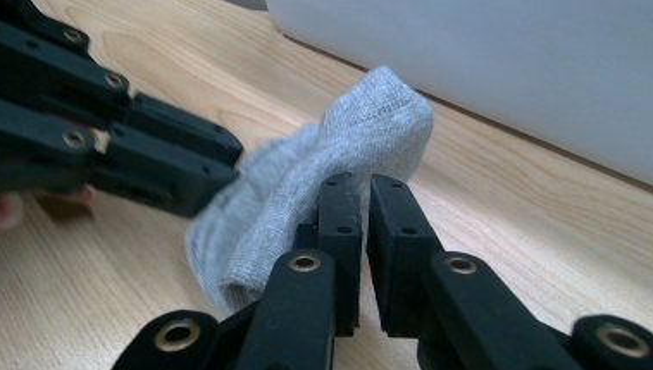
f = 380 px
Query: does the spot at column 305, row 100 exceed 46 cm in distance from the camera
Answer yes or no.
Result: no
Query: does the sock at column 310, row 193 exceed 17 cm in distance from the camera
Answer yes or no.
Result: no
Query: does the spot at column 410, row 348 exceed 20 cm in distance from the camera
Answer yes or no.
Result: no
